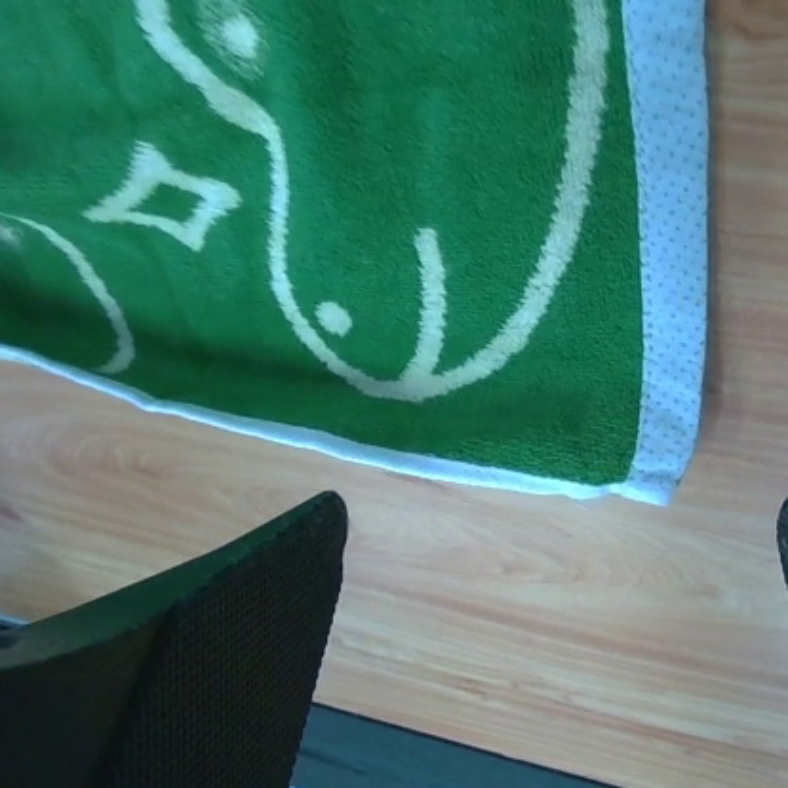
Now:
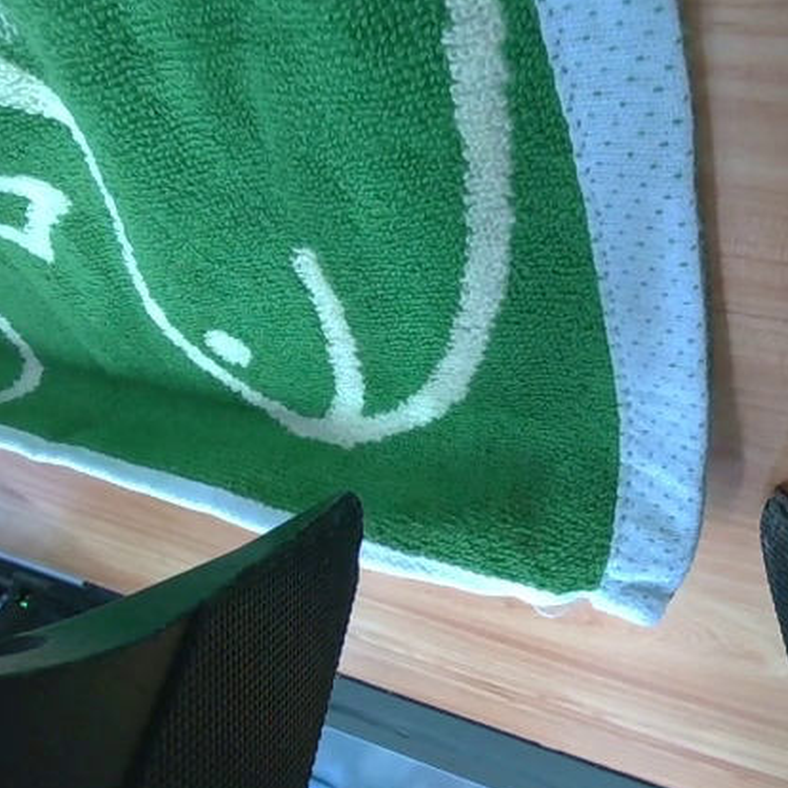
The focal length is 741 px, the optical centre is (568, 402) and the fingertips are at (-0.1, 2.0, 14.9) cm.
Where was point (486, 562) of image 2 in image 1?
[543, 464]
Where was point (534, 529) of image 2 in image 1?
[580, 436]
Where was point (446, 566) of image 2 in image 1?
[511, 472]
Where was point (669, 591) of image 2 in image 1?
[677, 477]
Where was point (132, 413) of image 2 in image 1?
[224, 383]
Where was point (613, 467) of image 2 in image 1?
[637, 385]
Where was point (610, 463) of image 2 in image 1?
[634, 383]
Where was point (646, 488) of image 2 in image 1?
[661, 397]
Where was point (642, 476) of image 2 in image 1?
[658, 389]
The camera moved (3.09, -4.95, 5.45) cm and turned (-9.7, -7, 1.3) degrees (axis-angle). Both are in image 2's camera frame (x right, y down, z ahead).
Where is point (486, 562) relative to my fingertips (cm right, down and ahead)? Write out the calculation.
In image 1: (543, 464)
Lens distortion: small
With the camera's turn undone = (543, 464) rotated by (9.7, 7, -1.3) degrees = (634, 338)
Shift in y = 338 - 562 = -224 px
Pixels from centre = 338 - 402 = -64 px
Depth = (focal length × move down - pixels from centre × move ahead) / shift = (741 × (-4.95) - (-64) × 5.45) / (-224) = (-3667.95 - (-348.8)) / (-224) = -3319.15 / (-224) = 14.8 cm
Right of the camera = (x - centre x) × depth / focal length = (486 - 568) × 14.8 / 741 = -1.6 cm
Down from the camera = (y - centre y) × depth / focal length = (562 - 402) × 14.8 / 741 = 3.2 cm
Offset = (right, down, depth) - fingertips = (-1.6, 3.2, 14.8) - (-0.1, 2.0, 14.9) = (-1.5, 1.2, -0.1) cm
Between the fingers? yes
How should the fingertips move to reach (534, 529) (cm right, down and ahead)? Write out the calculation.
In image 1: (580, 436)
Lens distortion: small
With the camera's turn undone = (580, 436) rotated by (9.7, 7, -1.3) degrees = (671, 308)
Shift in y = 308 - 529 = -221 px
Pixels from centre = 308 - 402 = -94 px
Depth = (focal length × move down - pixels from centre × move ahead) / shift = (741 × (-4.95) - (-94) × 5.45) / (-221) = (-3667.95 - (-512.3)) / (-221) = -3155.65 / (-221) = 14.3 cm
Right of the camera = (x - centre x) × depth / focal length = (534 - 568) × 14.3 / 741 = -0.7 cm
Down from the camera = (y - centre y) × depth / focal length = (529 - 402) × 14.3 / 741 = 2.5 cm
Offset = (right, down, depth) - fingertips = (-0.7, 2.5, 14.3) - (-0.1, 2.0, 14.9) = (-0.6, 0.5, -0.6) cm
Between the fingers? yes
